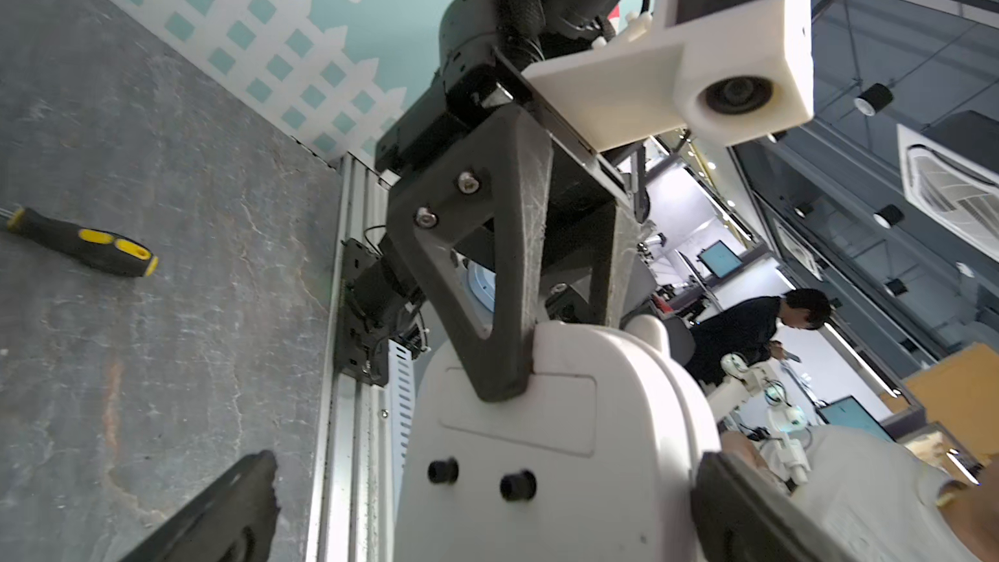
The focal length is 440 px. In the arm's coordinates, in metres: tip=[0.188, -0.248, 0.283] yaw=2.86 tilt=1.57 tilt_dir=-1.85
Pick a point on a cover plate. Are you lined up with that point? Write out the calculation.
Cover plate: pixel (518, 414)
Where the gripper would land if lowered vertically: below the image
Offset right in the image ≈ 0.011 m
Offset up in the image ≈ 0.023 m
Image right, in the arm's axes = (cos(yaw), sin(yaw)) = (cos(2.86), sin(2.86)) = (-0.961, 0.278)
Image up, in the arm's axes = (-sin(yaw), cos(yaw)) = (-0.278, -0.961)
Move = offset right × image right + offset up × image up = 0.011 × (-0.961, 0.278) + 0.023 × (-0.278, -0.961) = (-0.017, -0.019) m
Goal = tip + move = (0.188, -0.248) + (-0.017, -0.019) = (0.171, -0.267) m
Distance to move = √((-0.017)² + (-0.019)²) = 0.025 m
Lined up (within 0.02 m)? 0.025 ≥ 0.02, so no
